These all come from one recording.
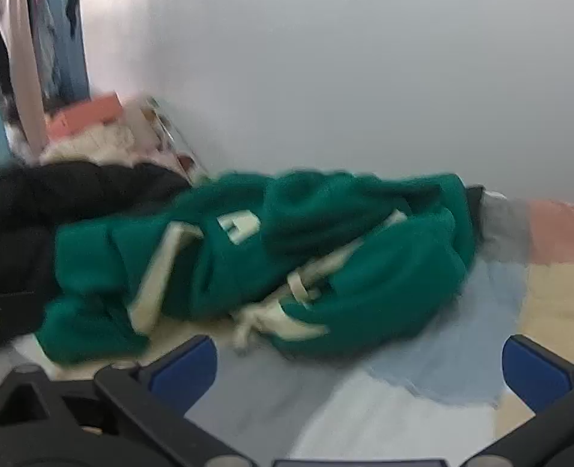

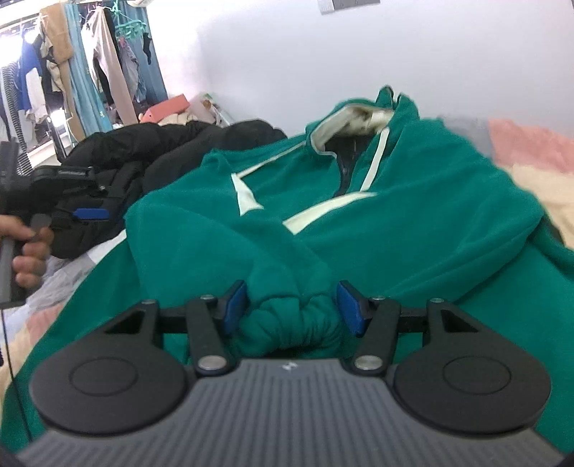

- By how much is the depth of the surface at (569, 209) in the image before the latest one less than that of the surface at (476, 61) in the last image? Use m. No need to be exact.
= 0.44
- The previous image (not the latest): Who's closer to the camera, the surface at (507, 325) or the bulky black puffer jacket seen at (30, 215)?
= surface at (507, 325)
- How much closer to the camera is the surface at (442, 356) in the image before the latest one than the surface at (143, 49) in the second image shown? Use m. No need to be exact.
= 0.98
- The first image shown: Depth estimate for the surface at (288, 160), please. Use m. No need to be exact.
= 1.93
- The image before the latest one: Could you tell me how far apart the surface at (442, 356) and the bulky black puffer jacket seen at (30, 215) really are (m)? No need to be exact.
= 0.73
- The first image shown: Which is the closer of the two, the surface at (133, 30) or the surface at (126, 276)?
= surface at (126, 276)
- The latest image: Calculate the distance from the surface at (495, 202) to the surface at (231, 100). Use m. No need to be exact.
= 2.01
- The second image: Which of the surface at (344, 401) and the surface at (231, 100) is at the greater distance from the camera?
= surface at (231, 100)
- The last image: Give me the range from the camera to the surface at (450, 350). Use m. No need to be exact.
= 0.06
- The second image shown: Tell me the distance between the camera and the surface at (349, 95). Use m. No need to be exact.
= 1.48
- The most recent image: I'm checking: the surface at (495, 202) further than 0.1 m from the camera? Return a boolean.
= True
